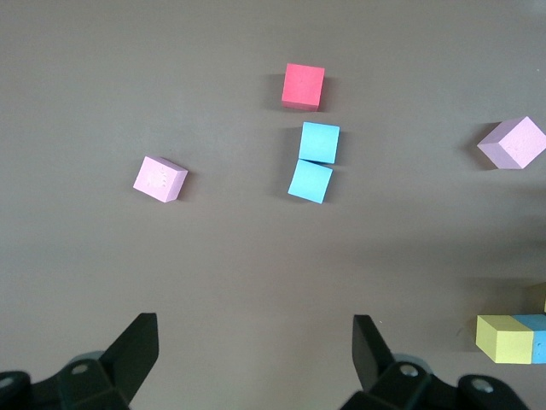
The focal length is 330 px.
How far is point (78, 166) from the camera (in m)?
0.635
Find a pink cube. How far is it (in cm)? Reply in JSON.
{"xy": [302, 90], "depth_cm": 53.6}
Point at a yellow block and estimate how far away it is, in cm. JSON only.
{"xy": [503, 337], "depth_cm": 56.9}
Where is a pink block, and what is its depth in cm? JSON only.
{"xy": [159, 179], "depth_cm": 56.9}
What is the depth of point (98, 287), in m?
0.664
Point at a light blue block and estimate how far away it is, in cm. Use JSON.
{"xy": [311, 177], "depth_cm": 55.3}
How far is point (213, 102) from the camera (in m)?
0.605
